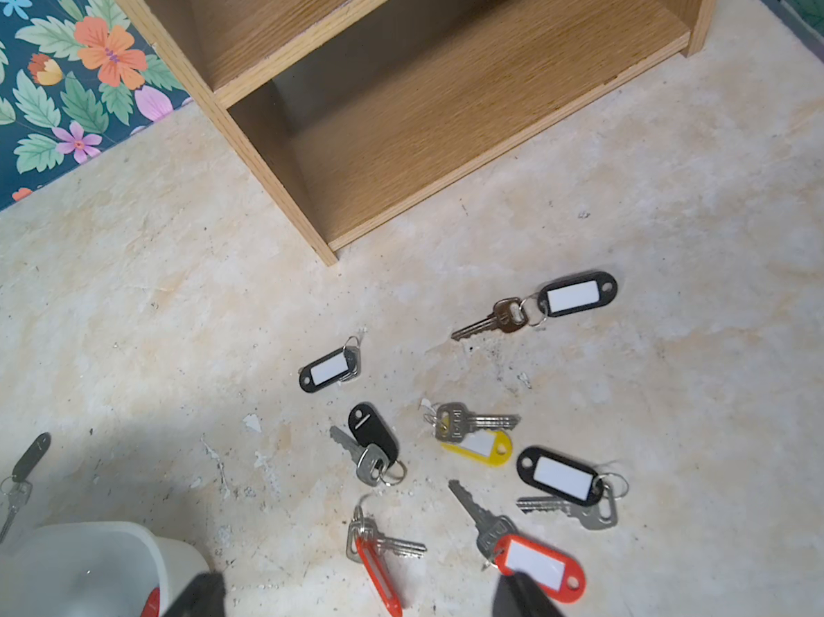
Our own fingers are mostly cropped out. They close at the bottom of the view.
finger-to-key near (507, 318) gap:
0.261m
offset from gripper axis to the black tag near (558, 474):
Right by 0.123m; down by 0.104m
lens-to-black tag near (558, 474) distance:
0.274m
